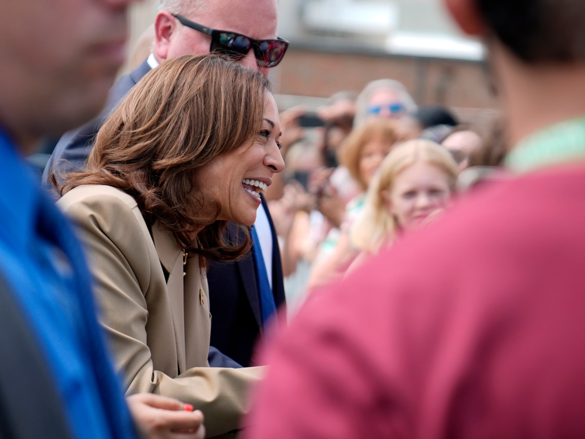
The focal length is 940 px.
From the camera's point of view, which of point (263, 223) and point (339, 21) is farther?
point (339, 21)

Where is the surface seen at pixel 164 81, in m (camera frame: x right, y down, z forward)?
(-0.40, -0.44, 2.99)

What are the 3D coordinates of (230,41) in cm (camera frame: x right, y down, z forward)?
(-27, -76, 404)

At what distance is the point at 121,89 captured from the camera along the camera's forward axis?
12.8 feet

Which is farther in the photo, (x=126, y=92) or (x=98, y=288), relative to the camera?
(x=126, y=92)

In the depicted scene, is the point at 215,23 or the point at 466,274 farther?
the point at 215,23

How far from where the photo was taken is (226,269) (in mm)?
3270

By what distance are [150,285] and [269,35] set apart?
1.90m

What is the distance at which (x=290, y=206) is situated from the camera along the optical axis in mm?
7410

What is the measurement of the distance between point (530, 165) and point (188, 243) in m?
1.87

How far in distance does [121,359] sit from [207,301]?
0.53 m

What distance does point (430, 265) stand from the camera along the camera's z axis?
996 millimetres

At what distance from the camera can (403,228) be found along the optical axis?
4.58 metres

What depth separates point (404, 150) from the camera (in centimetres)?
474

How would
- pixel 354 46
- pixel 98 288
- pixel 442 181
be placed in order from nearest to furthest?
1. pixel 98 288
2. pixel 442 181
3. pixel 354 46

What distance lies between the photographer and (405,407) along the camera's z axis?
99 cm

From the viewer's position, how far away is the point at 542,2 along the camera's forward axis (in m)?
0.99

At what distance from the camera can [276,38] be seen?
13.8ft

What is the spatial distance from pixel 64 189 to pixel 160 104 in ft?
1.31

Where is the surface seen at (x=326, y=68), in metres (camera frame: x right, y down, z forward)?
(0.95, -4.22, 26.32)

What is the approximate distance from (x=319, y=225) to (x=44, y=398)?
640 cm

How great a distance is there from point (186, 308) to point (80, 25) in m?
1.69

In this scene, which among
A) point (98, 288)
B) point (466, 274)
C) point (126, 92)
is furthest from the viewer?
point (126, 92)
